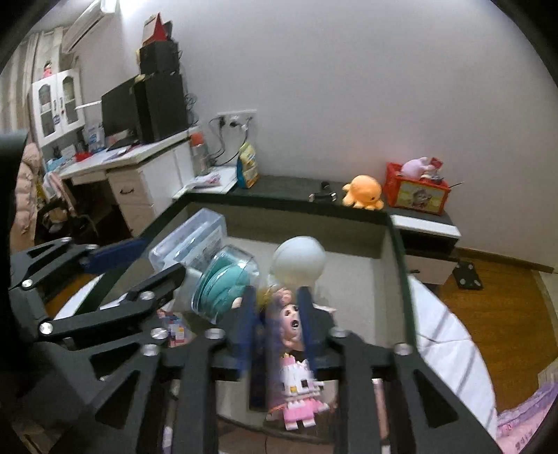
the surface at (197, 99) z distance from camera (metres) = 1.02
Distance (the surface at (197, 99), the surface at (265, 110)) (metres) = 0.43
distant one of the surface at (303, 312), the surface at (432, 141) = surface at (432, 141)
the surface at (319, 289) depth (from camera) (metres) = 0.22
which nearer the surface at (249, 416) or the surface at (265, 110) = surface at (249, 416)
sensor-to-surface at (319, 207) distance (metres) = 0.25
